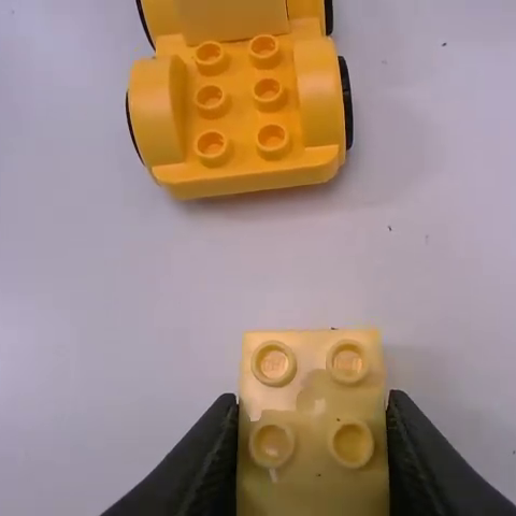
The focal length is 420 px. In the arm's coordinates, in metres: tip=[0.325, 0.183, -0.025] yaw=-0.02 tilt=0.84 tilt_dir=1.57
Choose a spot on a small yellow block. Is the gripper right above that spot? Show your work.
Small yellow block: pixel (311, 376)
Going straight down, the gripper lands at: (315, 417)
Gap right in the picture ≈ -0.001 m
Gap up in the picture ≈ 0.008 m
Picture right, in the arm's axes = (cos(yaw), sin(yaw)) = (cos(-0.02), sin(-0.02)) = (1.000, -0.020)
Picture up, in the arm's axes = (-sin(yaw), cos(yaw)) = (0.020, 1.000)
Move = gap right × picture right + gap up × picture up = -0.001 × (1.000, -0.020) + 0.008 × (0.020, 1.000) = (-0.001, 0.008) m
New position = tip + move = (0.325, 0.183) + (-0.001, 0.008) = (0.324, 0.191) m
Distance to move = √((-0.001)² + 0.008²) = 0.008 m
Lined up (within 0.02 m)? 0.008 < 0.02, so yes
